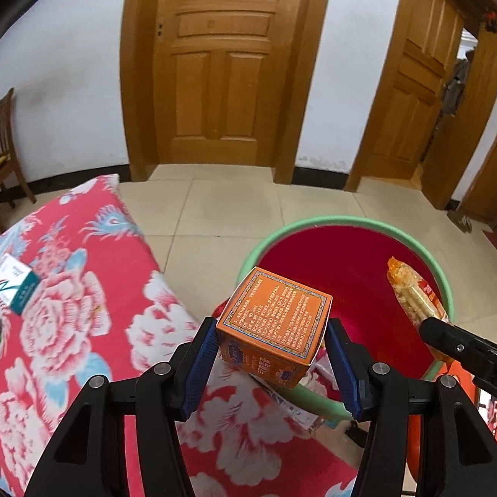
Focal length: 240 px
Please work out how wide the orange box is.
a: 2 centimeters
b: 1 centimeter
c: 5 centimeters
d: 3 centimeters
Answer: c: 5 centimeters
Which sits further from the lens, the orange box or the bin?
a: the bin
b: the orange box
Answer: a: the bin
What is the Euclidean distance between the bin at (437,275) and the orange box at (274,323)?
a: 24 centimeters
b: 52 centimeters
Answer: a: 24 centimeters
